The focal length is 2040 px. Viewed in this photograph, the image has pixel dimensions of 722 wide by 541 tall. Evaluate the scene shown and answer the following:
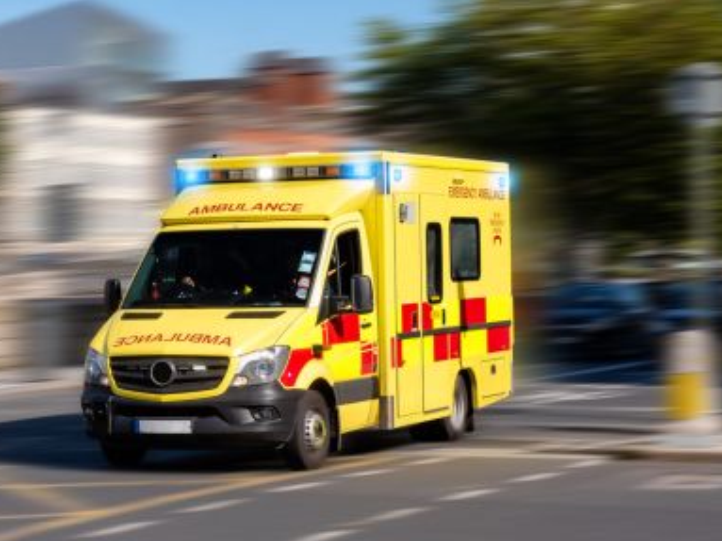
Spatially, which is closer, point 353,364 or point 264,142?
point 353,364

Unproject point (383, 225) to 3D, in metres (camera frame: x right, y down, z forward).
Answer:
(0.19, -0.38, 17.19)

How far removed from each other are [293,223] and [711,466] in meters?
4.00

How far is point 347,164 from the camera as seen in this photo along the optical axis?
1731 cm

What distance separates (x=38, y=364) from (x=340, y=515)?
21060 mm

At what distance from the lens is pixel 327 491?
49.0 ft

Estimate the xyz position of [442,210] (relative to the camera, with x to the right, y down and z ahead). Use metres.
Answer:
(0.73, -0.55, 18.51)

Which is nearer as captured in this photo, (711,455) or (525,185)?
(711,455)

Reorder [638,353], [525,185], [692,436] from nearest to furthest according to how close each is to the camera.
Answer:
[692,436] < [638,353] < [525,185]

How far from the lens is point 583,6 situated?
45139mm

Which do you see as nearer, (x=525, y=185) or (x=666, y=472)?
(x=666, y=472)

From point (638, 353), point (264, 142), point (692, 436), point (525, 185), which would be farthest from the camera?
point (264, 142)

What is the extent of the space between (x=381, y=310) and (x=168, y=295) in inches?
71.7

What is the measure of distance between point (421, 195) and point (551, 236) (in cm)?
2465

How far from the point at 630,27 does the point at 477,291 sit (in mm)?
25108

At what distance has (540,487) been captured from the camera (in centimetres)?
1534

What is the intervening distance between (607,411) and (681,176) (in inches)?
765

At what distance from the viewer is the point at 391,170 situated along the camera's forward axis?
1738 cm

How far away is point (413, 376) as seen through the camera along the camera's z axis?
17891 mm

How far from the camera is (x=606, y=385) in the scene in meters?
28.7

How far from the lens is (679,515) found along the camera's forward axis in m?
13.4

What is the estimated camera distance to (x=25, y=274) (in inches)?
1904

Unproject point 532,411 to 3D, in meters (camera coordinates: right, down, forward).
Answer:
(1.95, 1.61, 23.28)
